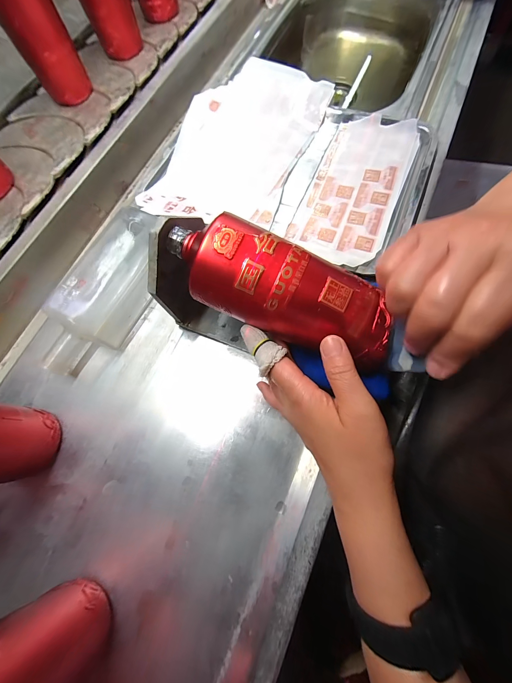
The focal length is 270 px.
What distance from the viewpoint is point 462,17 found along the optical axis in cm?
50.3

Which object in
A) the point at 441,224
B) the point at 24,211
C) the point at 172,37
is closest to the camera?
the point at 441,224

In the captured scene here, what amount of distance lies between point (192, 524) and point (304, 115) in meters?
0.582

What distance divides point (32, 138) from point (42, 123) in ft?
0.112

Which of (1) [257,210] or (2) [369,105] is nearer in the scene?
(1) [257,210]

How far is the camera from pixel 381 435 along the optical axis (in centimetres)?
18.0

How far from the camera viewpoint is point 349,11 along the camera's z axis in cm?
60.4

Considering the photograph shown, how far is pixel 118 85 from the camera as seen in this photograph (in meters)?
0.467

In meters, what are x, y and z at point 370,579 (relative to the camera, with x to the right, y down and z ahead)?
(0.077, 0.161, 0.181)

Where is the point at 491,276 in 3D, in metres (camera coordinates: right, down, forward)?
(0.118, -0.033, 0.135)

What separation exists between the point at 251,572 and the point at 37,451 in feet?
0.836

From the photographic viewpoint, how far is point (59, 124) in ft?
1.493

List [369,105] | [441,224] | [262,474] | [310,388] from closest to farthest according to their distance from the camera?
[441,224] < [310,388] < [262,474] < [369,105]

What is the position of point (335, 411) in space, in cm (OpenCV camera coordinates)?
(5.8, 5.1, 19.3)

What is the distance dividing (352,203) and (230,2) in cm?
52.9

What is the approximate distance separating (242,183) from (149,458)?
0.396 metres

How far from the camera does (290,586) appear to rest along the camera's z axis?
242 mm

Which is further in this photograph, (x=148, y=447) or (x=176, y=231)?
(x=148, y=447)

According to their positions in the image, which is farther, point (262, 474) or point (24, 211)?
point (24, 211)

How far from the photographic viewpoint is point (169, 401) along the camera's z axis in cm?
31.6

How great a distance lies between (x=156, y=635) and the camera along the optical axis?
0.243 metres

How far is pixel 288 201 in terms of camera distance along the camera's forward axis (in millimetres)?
394

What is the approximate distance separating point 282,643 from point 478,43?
0.897 metres
